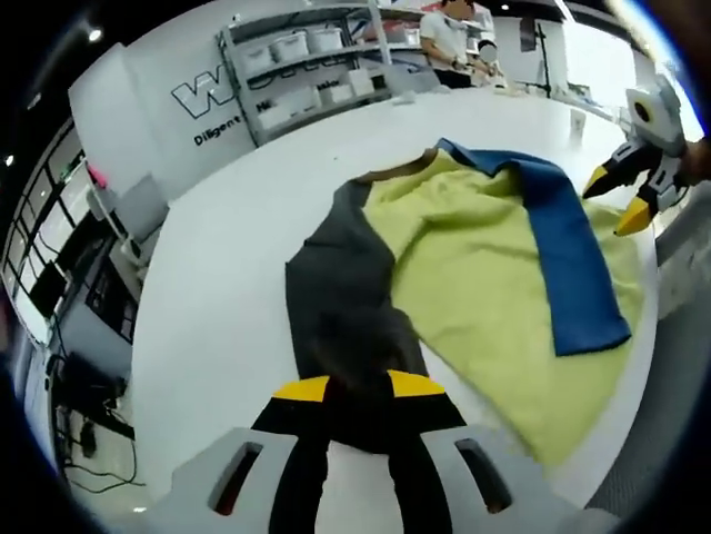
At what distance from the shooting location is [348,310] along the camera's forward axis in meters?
0.18

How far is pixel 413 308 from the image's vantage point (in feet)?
0.57

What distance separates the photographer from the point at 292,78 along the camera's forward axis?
1.93m

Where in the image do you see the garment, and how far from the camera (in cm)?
(478, 267), 18.4 cm

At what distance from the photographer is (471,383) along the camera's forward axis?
126 millimetres

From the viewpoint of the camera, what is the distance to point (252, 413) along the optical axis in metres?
0.14

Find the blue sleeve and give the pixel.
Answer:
(567, 251)

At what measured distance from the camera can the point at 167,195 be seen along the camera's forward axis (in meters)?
1.66

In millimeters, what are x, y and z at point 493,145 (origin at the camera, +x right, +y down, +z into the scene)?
(269, -244, 373)

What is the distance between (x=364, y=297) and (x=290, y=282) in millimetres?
78

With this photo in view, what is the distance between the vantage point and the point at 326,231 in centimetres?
26.9

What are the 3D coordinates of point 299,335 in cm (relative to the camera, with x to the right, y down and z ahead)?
(-4.7, 5.3, 17.4)

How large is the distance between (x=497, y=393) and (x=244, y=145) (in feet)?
8.87

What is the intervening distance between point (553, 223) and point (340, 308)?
9.14 inches

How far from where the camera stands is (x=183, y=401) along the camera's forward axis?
0.15 m

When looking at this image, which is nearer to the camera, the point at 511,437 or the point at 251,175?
the point at 511,437

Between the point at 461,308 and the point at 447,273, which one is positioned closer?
the point at 461,308

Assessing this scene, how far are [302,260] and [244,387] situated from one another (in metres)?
0.14

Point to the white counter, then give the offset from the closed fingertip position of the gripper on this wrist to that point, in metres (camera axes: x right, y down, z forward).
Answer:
[212,290], offset (-0.182, -0.020, 0.130)

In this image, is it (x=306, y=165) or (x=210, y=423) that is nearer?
(x=210, y=423)

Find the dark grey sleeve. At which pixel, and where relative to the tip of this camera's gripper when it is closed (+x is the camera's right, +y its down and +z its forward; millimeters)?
(339, 300), offset (-14, -23, 62)
